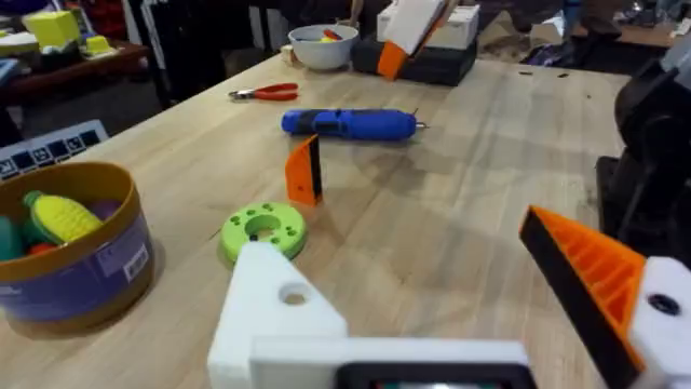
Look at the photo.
<question>depth from camera for point (489, 15)
(in meters) No need to be exact.</question>
<answer>Approximately 1.62 m</answer>
<question>Estimate the real-world distance between point (217, 304) and point (360, 96). (in meters) No need to be exact.</question>
<answer>Approximately 0.51 m</answer>
<question>Please compare point (17, 47) and point (360, 96) and say which is nearer to the camera.</question>
<answer>Point (360, 96)</answer>
<question>Which is more close to camera, point (473, 53) or point (217, 304)?</question>
<answer>Point (217, 304)</answer>
<question>nearer the camera? point (408, 286) or point (447, 235)</question>
<answer>Point (408, 286)</answer>
